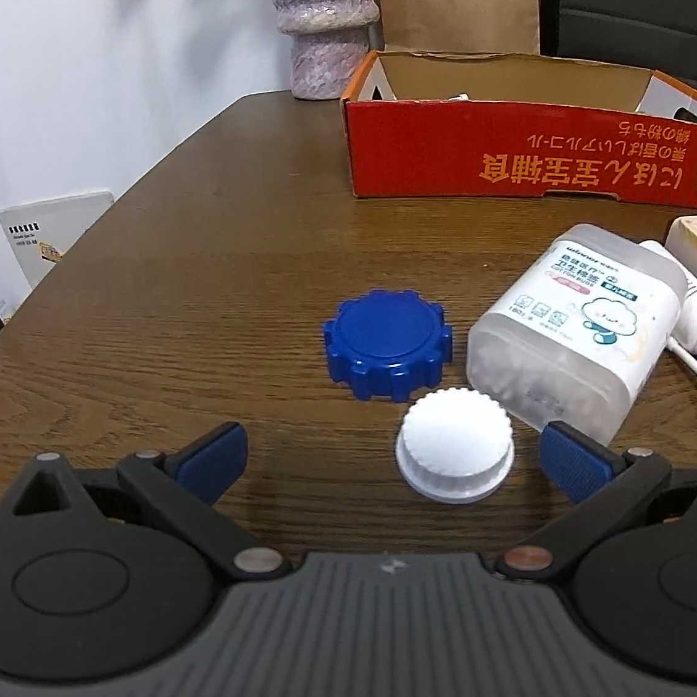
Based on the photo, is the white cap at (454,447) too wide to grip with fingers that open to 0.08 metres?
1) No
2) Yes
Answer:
1)
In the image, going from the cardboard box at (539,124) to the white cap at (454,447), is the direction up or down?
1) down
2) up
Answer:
1)
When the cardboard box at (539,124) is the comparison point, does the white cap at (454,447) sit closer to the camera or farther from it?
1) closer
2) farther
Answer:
1)
